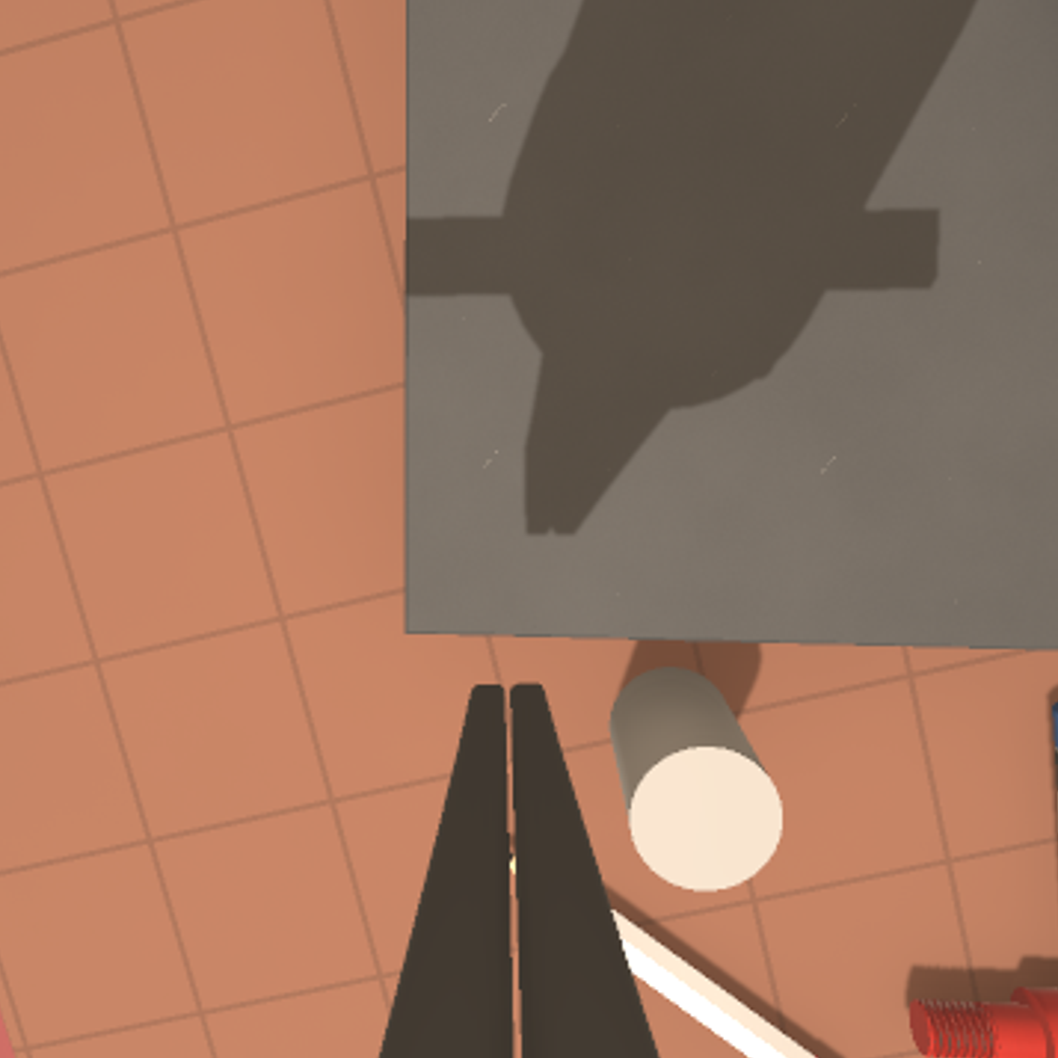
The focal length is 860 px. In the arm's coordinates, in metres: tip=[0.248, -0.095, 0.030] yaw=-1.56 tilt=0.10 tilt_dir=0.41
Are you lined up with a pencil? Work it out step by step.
Pencil: pixel (733, 1020)
Spot straight below the gripper: (515, 614)
Gap right in the picture ≈ 0.049 m
Gap up in the picture ≈ -0.106 m
Picture right, in the arm's axes = (cos(yaw), sin(yaw)) = (cos(-1.56), sin(-1.56)) = (0.011, -1.000)
Picture up, in the arm's axes = (-sin(yaw), cos(yaw)) = (1.000, 0.011)
Move = gap right * picture right + gap up * picture up = 0.049 * (0.011, -1.000) + (-0.106) * (1.000, 0.011) = (-0.105, -0.050) m
New position = tip + move = (0.248, -0.095) + (-0.105, -0.050) = (0.143, -0.145) m
Length of the move = sqrt((-0.105)^2 + (-0.050)^2) = 0.116 m
Lined up (within 0.02 m)? 0.116 >= 0.02, so no
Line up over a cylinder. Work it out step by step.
Cylinder: pixel (691, 780)
Spot straight below the gripper: (515, 614)
Gap right in the picture ≈ 0.034 m
Gap up in the picture ≈ -0.028 m
Picture right, in the arm's axes = (cos(yaw), sin(yaw)) = (cos(-1.56), sin(-1.56)) = (0.011, -1.000)
Picture up, in the arm's axes = (-sin(yaw), cos(yaw)) = (1.000, 0.011)
Move = gap right * picture right + gap up * picture up = 0.034 * (0.011, -1.000) + (-0.028) * (1.000, 0.011) = (-0.028, -0.034) m
New position = tip + move = (0.248, -0.095) + (-0.028, -0.034) = (0.220, -0.129) m
Length of the move = sqrt((-0.028)^2 + (-0.034)^2) = 0.044 m
Lined up already (within 0.02 m)? 0.044 >= 0.02, so no
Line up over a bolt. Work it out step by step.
Bolt: pixel (1015, 1032)
Spot straight below the gripper: (515, 614)
Gap right in the picture ≈ 0.112 m
Gap up in the picture ≈ -0.104 m
Picture right, in the arm's axes = (cos(yaw), sin(yaw)) = (cos(-1.56), sin(-1.56)) = (0.011, -1.000)
Picture up, in the arm's axes = (-sin(yaw), cos(yaw)) = (1.000, 0.011)
Move = gap right * picture right + gap up * picture up = 0.112 * (0.011, -1.000) + (-0.104) * (1.000, 0.011) = (-0.103, -0.113) m
New position = tip + move = (0.248, -0.095) + (-0.103, -0.113) = (0.145, -0.208) m
Length of the move = sqrt((-0.103)^2 + (-0.113)^2) = 0.153 m
Lined up already (within 0.02 m)? 0.153 >= 0.02, so no
